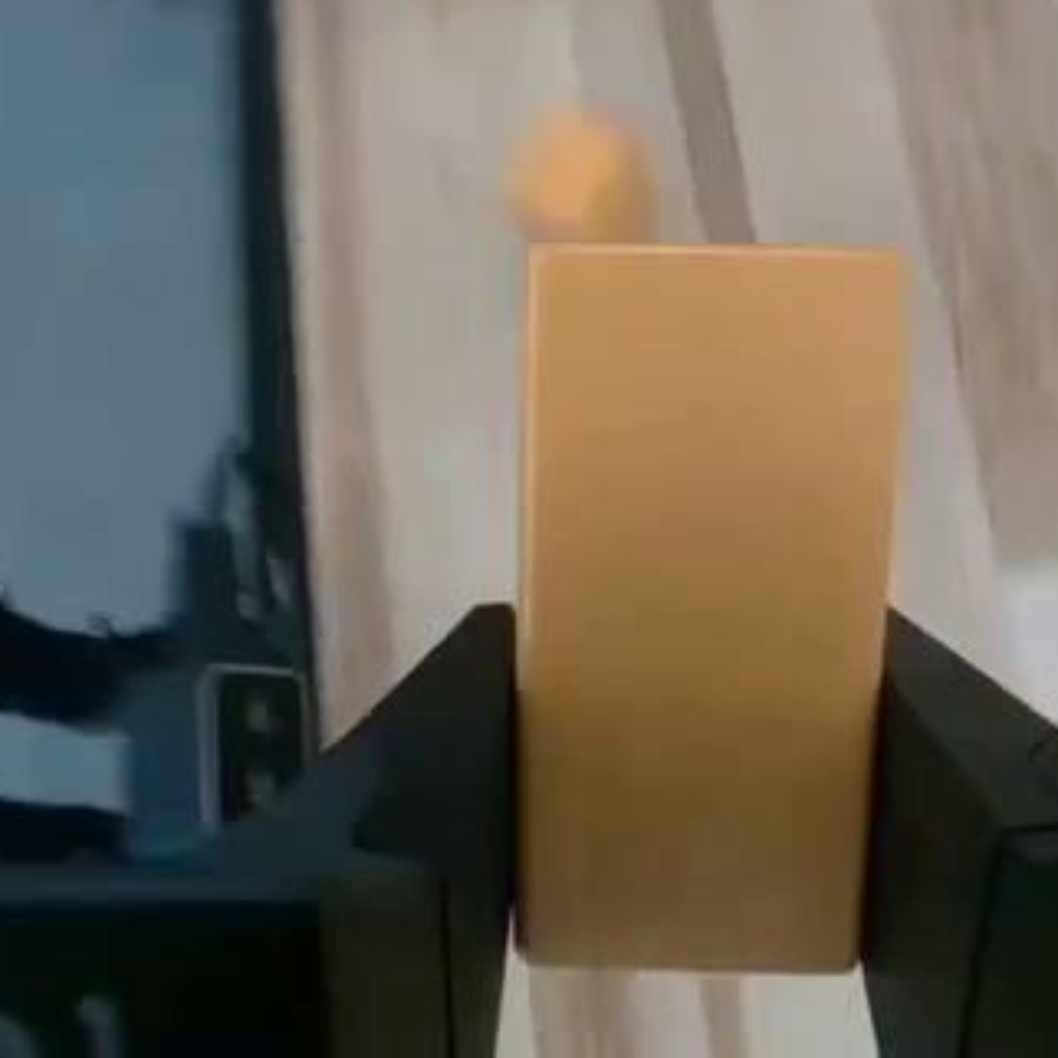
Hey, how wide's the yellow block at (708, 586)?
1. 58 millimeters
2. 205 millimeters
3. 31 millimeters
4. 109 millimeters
3
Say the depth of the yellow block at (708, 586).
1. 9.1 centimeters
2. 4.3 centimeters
1
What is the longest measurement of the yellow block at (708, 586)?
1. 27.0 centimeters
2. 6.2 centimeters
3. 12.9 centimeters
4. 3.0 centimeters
2
